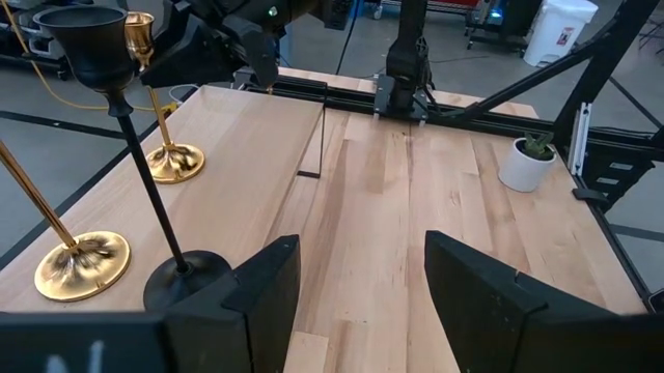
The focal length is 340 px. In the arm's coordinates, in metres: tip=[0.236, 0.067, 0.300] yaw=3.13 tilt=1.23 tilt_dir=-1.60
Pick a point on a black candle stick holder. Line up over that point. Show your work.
Black candle stick holder: at (86, 26)
Going straight down, the gripper lands: below the picture
Offset right in the picture ≈ -0.116 m
Offset up in the picture ≈ 0.076 m
Picture right, in the arm's axes = (cos(yaw), sin(yaw)) = (cos(3.13), sin(3.13)) = (-1.000, 0.012)
Picture up, in the arm's axes = (-sin(yaw), cos(yaw)) = (-0.012, -1.000)
Move = offset right × picture right + offset up × picture up = -0.116 × (-1.000, 0.012) + 0.076 × (-0.012, -1.000) = (0.115, -0.077) m
New position = tip + move = (0.236, 0.067) + (0.115, -0.077) = (0.351, -0.010) m
Length of the move = √(0.115² + (-0.077)²) = 0.138 m
Lined up before moving (within 0.02 m)? 0.138 ≥ 0.02, so no
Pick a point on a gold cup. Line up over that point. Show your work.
Gold cup: at (176, 161)
Going straight down, the gripper lands: below the picture
Offset right in the picture ≈ -0.180 m
Offset up in the picture ≈ 0.233 m
Picture right, in the arm's axes = (cos(yaw), sin(yaw)) = (cos(3.13), sin(3.13)) = (-1.000, 0.012)
Picture up, in the arm's axes = (-sin(yaw), cos(yaw)) = (-0.012, -1.000)
Move = offset right × picture right + offset up × picture up = -0.180 × (-1.000, 0.012) + 0.233 × (-0.012, -1.000) = (0.177, -0.235) m
New position = tip + move = (0.236, 0.067) + (0.177, -0.235) = (0.413, -0.168) m
Length of the move = √(0.177² + (-0.235)²) = 0.294 m
Lined up before moving (within 0.02 m)? 0.294 ≥ 0.02, so no
